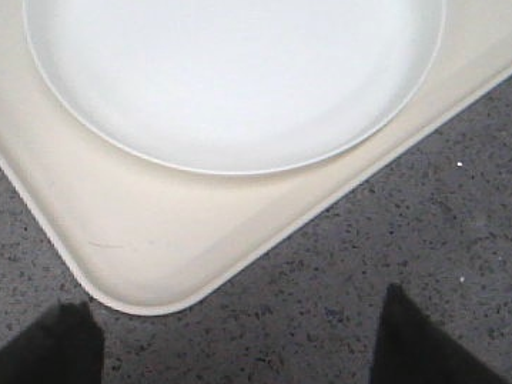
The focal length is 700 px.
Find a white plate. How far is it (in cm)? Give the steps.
Position in the image: (226, 27)
Opposite edges: (26, 29), (441, 29)
Size in the image = 441 − 26 = 415 px
True size ≈ 18.0 cm
Distance = focal length × true size / size in the image = 700 × 18.0 / 415 = 30.4 cm
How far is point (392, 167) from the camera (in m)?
0.297
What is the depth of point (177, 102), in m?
0.306
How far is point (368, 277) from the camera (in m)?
0.277
